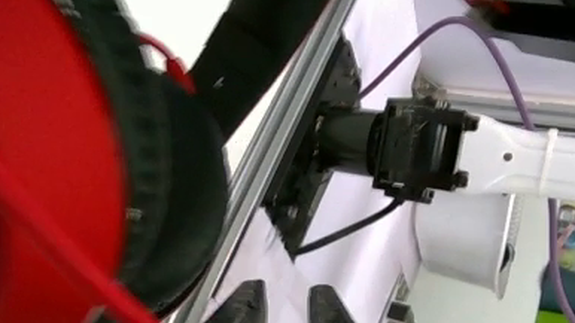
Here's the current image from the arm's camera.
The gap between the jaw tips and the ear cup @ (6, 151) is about 85 mm.
